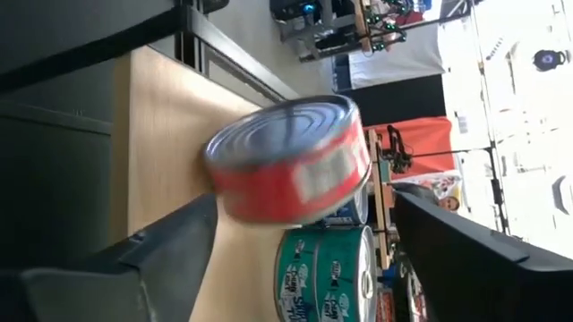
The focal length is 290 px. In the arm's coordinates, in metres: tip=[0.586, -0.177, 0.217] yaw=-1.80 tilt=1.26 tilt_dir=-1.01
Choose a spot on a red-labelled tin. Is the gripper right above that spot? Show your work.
Red-labelled tin: at (287, 157)
Spot straight below the gripper: (5, 239)
Offset right in the picture ≈ 0.005 m
Offset up in the picture ≈ 0.026 m
Picture right, in the arm's axes = (cos(yaw), sin(yaw)) = (cos(-1.80), sin(-1.80)) = (-0.227, -0.974)
Picture up, in the arm's axes = (-sin(yaw), cos(yaw)) = (0.974, -0.227)
Move = offset right * picture right + offset up * picture up = 0.005 * (-0.227, -0.974) + 0.026 * (0.974, -0.227) = (0.024, -0.011) m
Target = tip + move = (0.586, -0.177) + (0.024, -0.011) = (0.610, -0.188) m
Distance to move = sqrt(0.024^2 + (-0.011)^2) = 0.026 m
Lined up (within 0.02 m)? 0.026 >= 0.02, so no
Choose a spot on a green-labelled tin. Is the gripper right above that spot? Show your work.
Green-labelled tin: at (295, 265)
Spot straight below the gripper: (5, 239)
Offset right in the picture ≈ 0.123 m
Offset up in the picture ≈ -0.013 m
Picture right, in the arm's axes = (cos(yaw), sin(yaw)) = (cos(-1.80), sin(-1.80)) = (-0.227, -0.974)
Picture up, in the arm's axes = (-sin(yaw), cos(yaw)) = (0.974, -0.227)
Move = offset right * picture right + offset up * picture up = 0.123 * (-0.227, -0.974) + (-0.013) * (0.974, -0.227) = (-0.041, -0.117) m
Target = tip + move = (0.586, -0.177) + (-0.041, -0.117) = (0.545, -0.294) m
Distance to move = sqrt((-0.041)^2 + (-0.117)^2) = 0.124 m
Lined up (within 0.02 m)? 0.124 >= 0.02, so no
